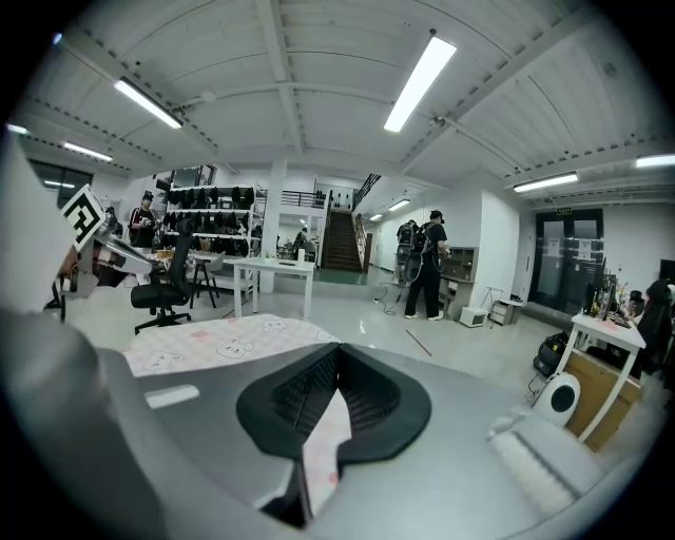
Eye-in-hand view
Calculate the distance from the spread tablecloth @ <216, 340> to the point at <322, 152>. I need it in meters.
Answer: ~3.23 m
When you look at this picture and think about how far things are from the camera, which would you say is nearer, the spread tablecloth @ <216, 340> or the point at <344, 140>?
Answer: the spread tablecloth @ <216, 340>
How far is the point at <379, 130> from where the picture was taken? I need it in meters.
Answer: ~1.90 m
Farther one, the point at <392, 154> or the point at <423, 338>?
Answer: the point at <392, 154>
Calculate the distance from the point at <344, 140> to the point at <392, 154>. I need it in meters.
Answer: ~0.91 m
